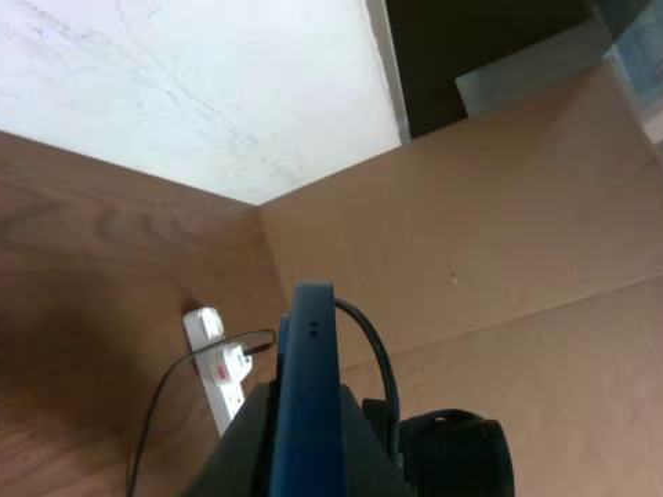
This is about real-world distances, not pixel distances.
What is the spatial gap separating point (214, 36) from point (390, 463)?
409 mm

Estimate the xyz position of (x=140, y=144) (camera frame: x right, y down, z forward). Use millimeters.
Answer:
(-237, -129, 541)

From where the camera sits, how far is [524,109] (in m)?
0.893

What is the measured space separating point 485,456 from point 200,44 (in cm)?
38.7

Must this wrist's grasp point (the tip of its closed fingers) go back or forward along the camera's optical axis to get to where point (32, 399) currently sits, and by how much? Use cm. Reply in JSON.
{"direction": "forward", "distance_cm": 25.3}

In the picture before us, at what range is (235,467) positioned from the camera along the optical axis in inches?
2.37

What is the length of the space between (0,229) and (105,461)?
0.228 metres

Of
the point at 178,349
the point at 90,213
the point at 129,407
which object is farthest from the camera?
the point at 178,349

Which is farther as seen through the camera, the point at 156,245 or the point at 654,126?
the point at 654,126

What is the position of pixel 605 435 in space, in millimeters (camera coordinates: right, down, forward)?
(496, 340, 836)

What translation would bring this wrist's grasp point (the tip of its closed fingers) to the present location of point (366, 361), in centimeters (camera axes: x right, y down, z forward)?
(7.9, 20.3, 85.4)

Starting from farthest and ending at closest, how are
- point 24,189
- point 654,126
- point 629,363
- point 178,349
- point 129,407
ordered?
1. point 654,126
2. point 629,363
3. point 178,349
4. point 129,407
5. point 24,189

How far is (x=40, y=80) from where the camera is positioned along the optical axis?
1.185ft

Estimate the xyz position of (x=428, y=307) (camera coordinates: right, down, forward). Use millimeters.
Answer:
(196, 119, 924)

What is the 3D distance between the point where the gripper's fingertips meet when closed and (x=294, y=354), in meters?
0.013

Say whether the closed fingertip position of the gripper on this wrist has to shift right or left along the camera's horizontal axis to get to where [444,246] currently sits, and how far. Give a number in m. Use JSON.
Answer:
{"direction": "right", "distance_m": 0.231}

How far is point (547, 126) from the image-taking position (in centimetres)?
88.0

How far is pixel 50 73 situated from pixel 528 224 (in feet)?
2.652

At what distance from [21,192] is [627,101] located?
97.1cm

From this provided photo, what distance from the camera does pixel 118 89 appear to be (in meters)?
0.412

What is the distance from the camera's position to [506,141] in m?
0.897

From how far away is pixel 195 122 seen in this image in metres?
0.533

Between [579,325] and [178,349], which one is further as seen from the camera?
[579,325]

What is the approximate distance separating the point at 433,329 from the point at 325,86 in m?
0.552

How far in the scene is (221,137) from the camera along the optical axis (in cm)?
60.7

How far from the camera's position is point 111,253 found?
0.501 meters

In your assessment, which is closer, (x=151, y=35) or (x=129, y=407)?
(x=151, y=35)
